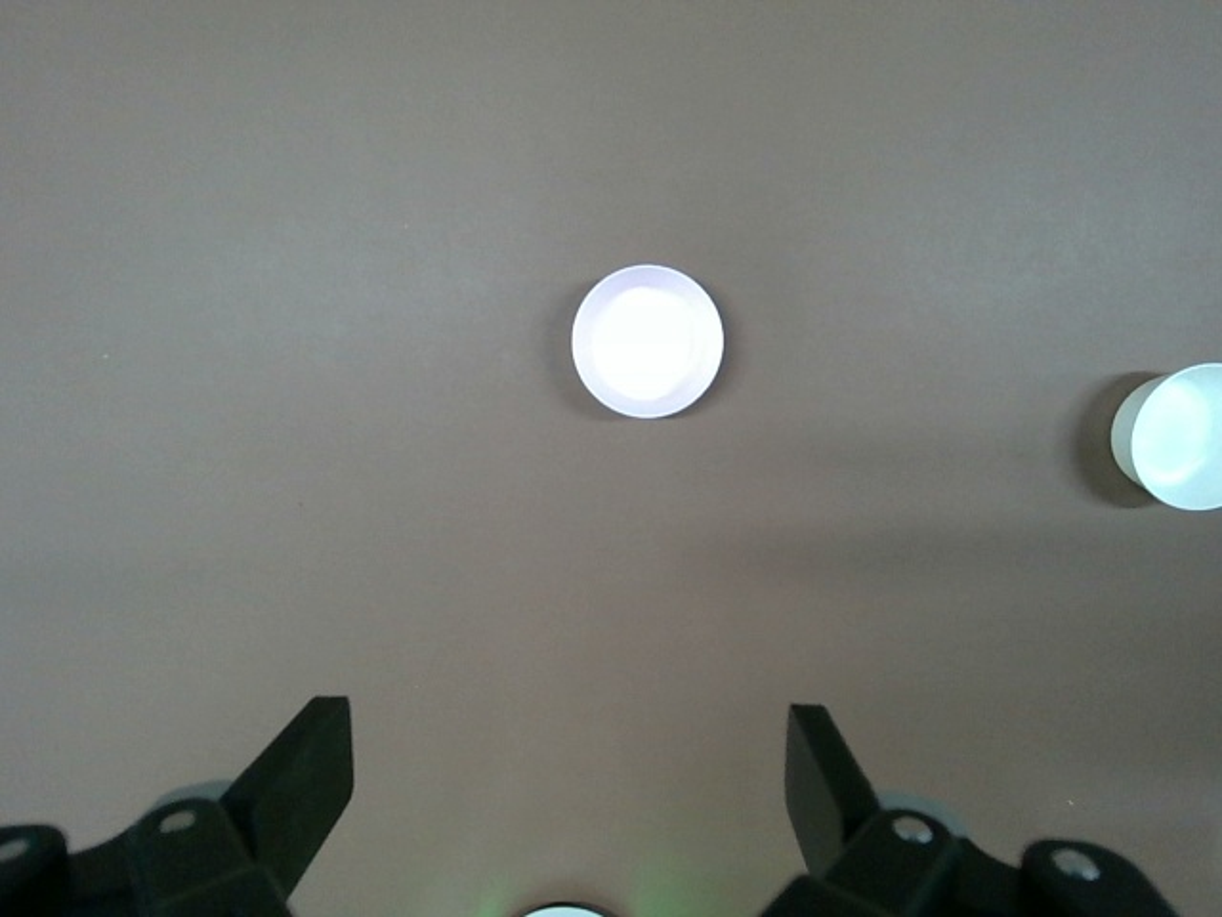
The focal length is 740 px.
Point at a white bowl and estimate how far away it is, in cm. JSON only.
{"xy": [1175, 436], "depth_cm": 60.1}
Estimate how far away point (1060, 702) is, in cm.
66.7
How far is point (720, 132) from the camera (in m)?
0.610
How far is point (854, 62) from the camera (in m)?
0.601
